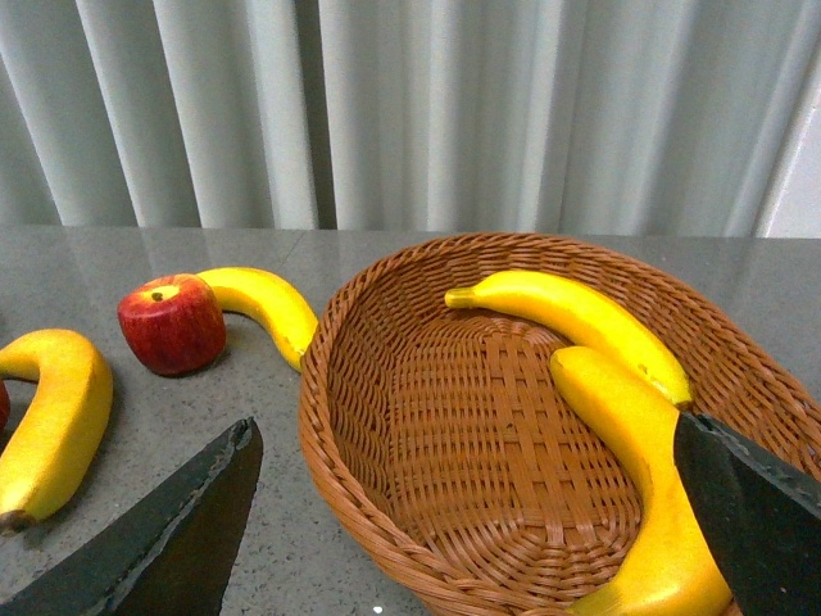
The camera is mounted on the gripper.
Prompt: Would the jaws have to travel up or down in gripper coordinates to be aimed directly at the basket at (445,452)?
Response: down

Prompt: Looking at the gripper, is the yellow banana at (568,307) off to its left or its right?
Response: right

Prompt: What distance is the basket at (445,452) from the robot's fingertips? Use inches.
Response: 8.0

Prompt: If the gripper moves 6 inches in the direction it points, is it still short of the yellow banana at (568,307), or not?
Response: yes

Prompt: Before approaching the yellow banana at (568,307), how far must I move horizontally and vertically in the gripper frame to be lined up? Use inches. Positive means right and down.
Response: [4.2, 4.5]

